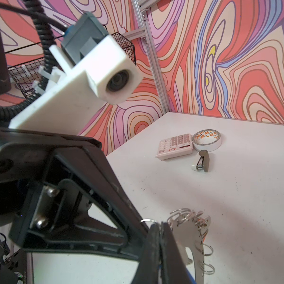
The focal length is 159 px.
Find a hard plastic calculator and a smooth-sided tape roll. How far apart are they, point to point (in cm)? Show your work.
Hard plastic calculator: at (174, 146), depth ≈ 53.7 cm
Smooth-sided tape roll: at (206, 140), depth ≈ 51.7 cm
Offset across the image ≈ 10.4 cm
Depth offset = 53.7 − 51.7 = 2.0 cm
Straight-line distance = √(offset across the image² + depth offset²) = √(10.4² + 2.0²) = 10.6 cm
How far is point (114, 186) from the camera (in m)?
0.11
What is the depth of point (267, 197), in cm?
32.4
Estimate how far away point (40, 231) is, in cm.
10.1
